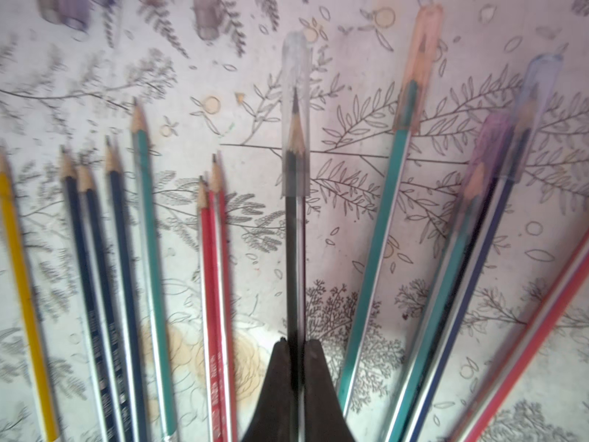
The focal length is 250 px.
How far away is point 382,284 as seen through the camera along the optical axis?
0.119 meters

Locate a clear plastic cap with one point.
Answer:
[296, 69]

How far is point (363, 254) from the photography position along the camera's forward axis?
119mm

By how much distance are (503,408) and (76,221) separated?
0.233 m

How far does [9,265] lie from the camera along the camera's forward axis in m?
0.152

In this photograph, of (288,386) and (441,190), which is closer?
(288,386)

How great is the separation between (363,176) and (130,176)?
0.123 meters

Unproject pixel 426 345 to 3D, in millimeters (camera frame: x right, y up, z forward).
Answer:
(60, -53, 113)

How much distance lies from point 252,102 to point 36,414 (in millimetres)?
223

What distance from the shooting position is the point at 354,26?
11.2cm

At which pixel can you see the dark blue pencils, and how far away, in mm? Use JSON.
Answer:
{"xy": [90, 307], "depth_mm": 140}

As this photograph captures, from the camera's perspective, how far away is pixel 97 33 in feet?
0.431

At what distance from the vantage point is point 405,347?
0.395 ft

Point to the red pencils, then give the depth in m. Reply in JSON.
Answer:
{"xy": [214, 307], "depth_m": 0.129}

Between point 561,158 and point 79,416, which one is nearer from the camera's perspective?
point 561,158

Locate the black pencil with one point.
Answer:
(292, 248)

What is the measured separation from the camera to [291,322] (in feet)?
0.294

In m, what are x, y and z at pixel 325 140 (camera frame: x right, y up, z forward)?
(0.015, 0.036, 0.118)

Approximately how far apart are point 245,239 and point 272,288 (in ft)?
0.088

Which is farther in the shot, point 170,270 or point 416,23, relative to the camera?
point 170,270

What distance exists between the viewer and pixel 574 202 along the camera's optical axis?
0.341ft
